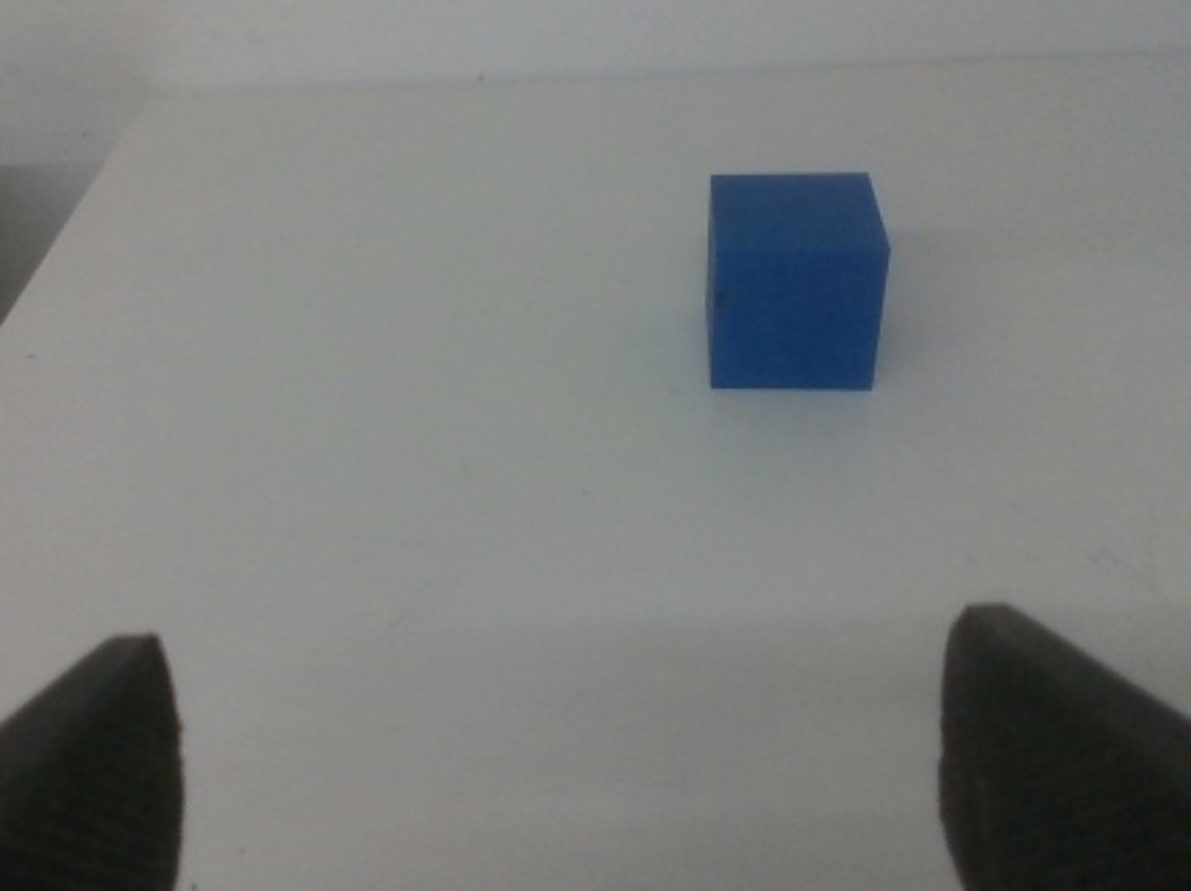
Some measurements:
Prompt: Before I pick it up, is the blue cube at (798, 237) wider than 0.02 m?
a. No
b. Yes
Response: b

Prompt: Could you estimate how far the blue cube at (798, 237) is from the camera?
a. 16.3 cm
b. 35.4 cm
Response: b

